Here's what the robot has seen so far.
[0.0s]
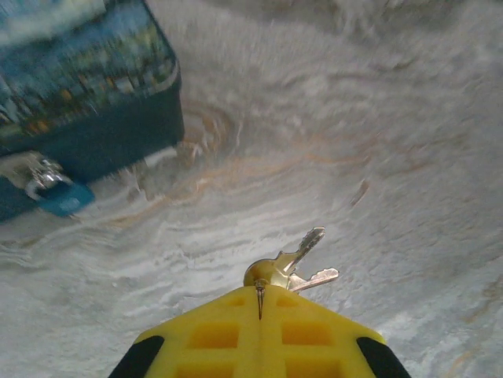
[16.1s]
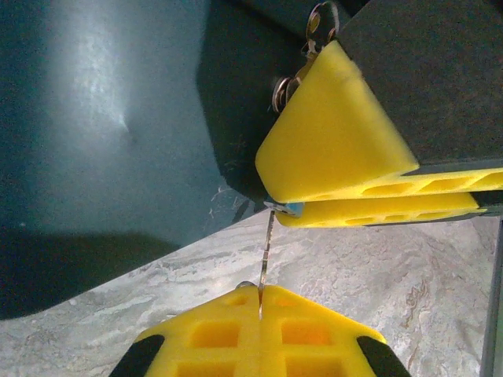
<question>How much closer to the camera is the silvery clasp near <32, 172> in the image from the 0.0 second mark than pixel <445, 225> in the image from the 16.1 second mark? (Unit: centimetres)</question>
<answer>24.8 cm.</answer>
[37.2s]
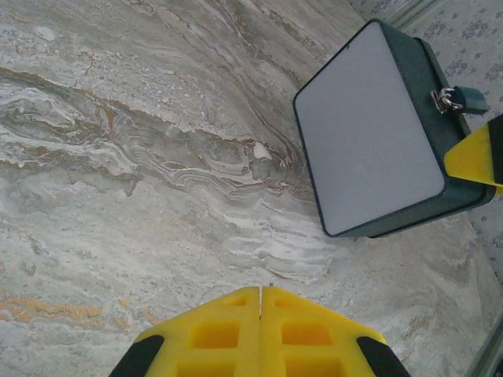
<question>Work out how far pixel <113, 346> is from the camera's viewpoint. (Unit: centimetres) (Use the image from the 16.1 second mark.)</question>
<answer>~13.4 cm.</answer>
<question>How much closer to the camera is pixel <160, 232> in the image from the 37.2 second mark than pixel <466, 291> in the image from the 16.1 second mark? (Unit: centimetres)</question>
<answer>14.3 cm.</answer>
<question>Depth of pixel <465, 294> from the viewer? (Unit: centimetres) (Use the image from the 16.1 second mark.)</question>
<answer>~33.0 cm.</answer>
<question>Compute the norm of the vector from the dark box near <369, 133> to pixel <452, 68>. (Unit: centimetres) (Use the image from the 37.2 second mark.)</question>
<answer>~64.8 cm.</answer>
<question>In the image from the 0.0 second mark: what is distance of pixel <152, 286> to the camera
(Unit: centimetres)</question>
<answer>~19.1 cm.</answer>
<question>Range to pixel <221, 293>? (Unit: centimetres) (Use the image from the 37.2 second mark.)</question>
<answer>~20.4 cm.</answer>
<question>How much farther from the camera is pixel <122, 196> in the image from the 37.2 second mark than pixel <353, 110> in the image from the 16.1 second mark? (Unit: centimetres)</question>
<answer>12.1 cm.</answer>
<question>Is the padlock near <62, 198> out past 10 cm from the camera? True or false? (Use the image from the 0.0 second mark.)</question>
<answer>True.</answer>
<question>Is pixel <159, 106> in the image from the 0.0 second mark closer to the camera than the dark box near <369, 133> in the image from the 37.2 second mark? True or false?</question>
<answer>True.</answer>
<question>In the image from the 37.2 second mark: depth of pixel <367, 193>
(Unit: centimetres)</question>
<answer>~26.2 cm.</answer>
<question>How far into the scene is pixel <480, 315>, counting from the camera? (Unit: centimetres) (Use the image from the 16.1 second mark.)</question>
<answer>~32.6 cm.</answer>
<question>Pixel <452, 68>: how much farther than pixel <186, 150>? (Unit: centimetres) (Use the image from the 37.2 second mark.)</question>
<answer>~50.0 cm.</answer>
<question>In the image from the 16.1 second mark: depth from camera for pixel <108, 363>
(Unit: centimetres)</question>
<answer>~13.0 cm.</answer>
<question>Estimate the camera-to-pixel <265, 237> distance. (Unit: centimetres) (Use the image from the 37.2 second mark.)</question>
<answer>~25.0 cm.</answer>
